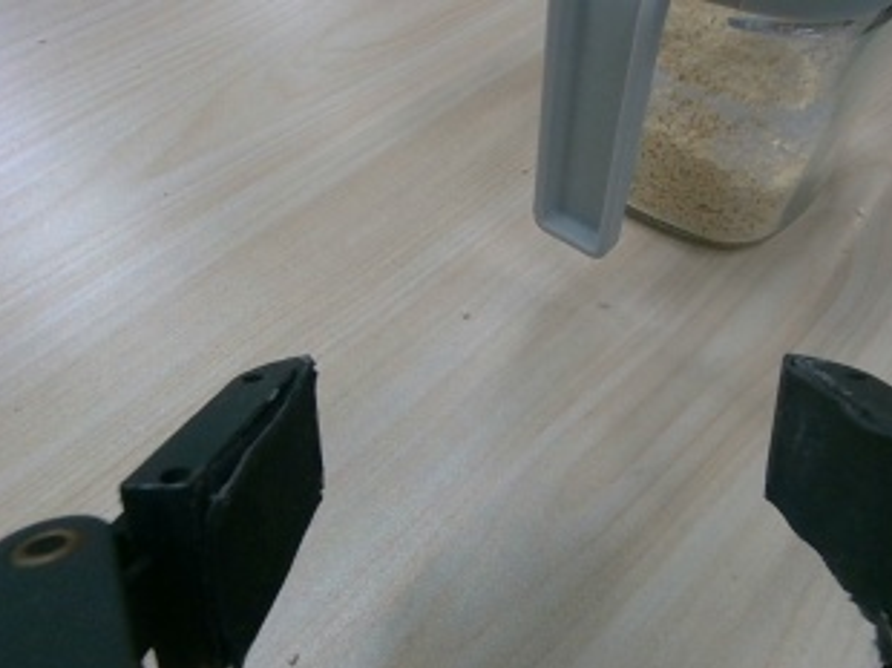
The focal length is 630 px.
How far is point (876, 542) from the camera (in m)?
0.074
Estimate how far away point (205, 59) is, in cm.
25.3
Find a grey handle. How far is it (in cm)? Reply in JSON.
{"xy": [602, 44], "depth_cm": 11.9}
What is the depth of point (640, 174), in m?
0.174
